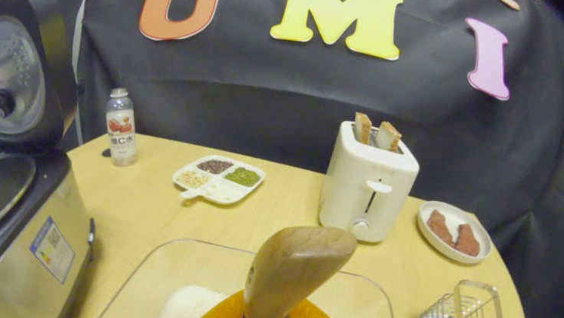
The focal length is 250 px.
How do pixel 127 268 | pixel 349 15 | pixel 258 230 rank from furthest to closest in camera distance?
1. pixel 349 15
2. pixel 258 230
3. pixel 127 268

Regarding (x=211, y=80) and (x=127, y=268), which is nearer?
(x=127, y=268)

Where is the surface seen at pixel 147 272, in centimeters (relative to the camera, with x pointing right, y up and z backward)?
(-17.0, -15.8, -24.8)

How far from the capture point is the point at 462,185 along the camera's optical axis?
2.116ft

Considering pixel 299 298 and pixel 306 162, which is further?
pixel 306 162

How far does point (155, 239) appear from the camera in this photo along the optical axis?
1.012 ft

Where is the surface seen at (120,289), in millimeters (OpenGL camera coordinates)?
(-194, -170, -210)

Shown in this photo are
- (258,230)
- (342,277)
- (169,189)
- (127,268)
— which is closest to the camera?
(127,268)

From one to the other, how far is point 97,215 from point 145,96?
53.7 cm

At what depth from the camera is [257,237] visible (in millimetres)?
355

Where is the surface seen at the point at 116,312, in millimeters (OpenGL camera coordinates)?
(-184, -187, -176)

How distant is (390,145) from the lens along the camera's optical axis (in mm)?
392

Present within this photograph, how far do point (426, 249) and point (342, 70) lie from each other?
0.530 metres

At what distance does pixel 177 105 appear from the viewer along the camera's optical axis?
2.343 ft

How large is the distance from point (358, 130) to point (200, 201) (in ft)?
1.028

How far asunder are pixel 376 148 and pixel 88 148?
727 millimetres

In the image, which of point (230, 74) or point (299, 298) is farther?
point (230, 74)

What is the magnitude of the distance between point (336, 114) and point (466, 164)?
1.477 feet

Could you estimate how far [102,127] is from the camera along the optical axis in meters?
0.750

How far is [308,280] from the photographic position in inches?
3.08

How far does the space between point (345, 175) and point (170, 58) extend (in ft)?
2.166

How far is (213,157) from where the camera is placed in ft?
1.875

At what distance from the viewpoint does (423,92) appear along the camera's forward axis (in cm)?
59.4
